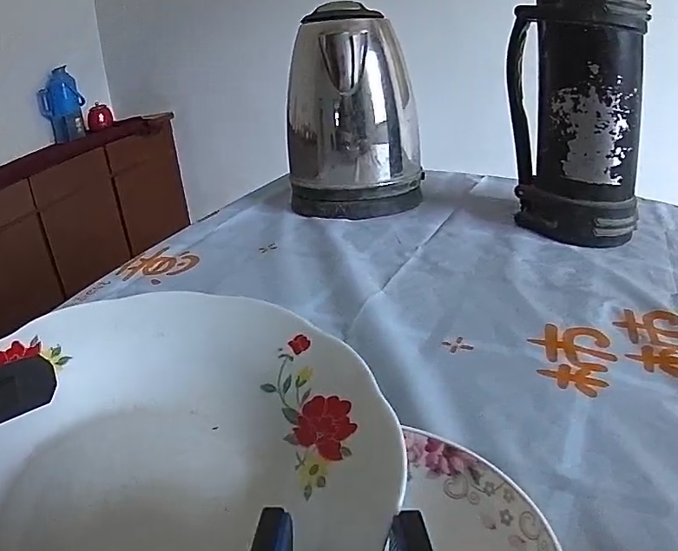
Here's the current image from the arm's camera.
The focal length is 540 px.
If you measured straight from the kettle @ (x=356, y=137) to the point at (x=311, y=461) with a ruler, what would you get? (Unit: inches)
Approx. 19.0 inches.
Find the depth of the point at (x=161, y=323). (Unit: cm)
Approx. 19.5 centimeters.
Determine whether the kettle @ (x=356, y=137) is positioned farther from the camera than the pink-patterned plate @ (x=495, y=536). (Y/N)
Y.
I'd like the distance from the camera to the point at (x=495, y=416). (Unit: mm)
Approx. 278 millimeters.
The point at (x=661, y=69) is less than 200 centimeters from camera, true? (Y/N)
Y.
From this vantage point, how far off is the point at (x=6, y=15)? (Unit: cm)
Approx. 191.7 centimeters.
